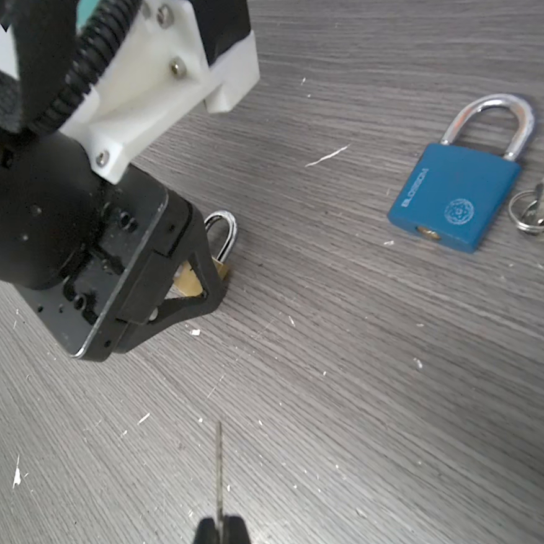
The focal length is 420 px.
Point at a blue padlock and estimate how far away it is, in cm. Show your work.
Pixel: (456, 188)
Opposite edges: (427, 238), (510, 95)
Apparent size = sqrt((510 - 427)^2 + (238 - 95)^2) = 165 px
Actual size: about 6.6 cm
Distance = focal length * actual size / apparent size = 420 * 6.6 / 165 = 16.8 cm
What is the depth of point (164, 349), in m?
0.26
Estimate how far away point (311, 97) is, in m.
0.24
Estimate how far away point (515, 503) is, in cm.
14.2
